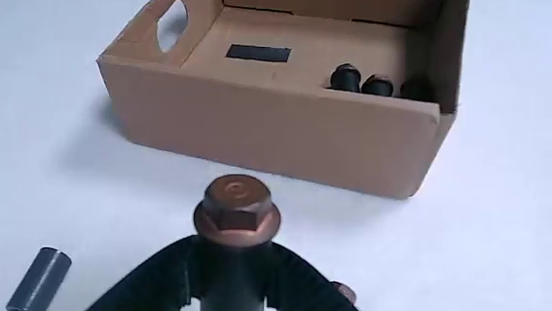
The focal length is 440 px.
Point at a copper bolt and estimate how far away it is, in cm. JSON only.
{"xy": [237, 213], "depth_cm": 10.7}
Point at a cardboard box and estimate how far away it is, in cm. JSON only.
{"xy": [386, 14], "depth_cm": 35.2}
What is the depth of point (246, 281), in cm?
11.8
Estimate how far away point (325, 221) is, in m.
0.244
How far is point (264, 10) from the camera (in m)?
0.387
